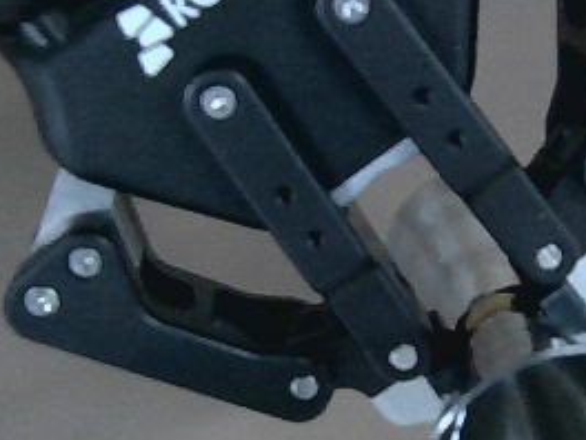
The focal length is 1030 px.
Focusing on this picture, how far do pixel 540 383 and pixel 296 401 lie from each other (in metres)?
0.045

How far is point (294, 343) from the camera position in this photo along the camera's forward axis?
186mm

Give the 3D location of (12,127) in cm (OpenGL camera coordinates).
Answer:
(-9.3, 3.0, -36.6)

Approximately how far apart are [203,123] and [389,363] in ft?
0.176

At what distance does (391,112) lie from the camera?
0.541 feet

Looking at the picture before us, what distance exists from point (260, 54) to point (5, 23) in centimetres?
3.7

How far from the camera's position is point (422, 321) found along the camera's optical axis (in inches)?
7.17

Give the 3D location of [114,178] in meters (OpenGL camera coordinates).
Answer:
(-0.028, 0.006, -0.171)

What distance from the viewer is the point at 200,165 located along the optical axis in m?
0.170

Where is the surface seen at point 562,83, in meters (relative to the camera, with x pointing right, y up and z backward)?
(0.048, 0.025, -0.183)

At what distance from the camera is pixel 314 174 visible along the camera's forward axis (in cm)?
16.8

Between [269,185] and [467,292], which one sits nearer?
[269,185]

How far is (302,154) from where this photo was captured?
0.552 ft

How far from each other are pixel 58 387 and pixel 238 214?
0.642 feet

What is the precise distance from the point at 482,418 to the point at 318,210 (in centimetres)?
4.3

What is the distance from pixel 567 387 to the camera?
161 millimetres

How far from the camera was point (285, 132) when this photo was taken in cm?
16.6

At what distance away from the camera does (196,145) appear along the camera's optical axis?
16.9cm

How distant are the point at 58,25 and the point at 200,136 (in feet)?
0.084
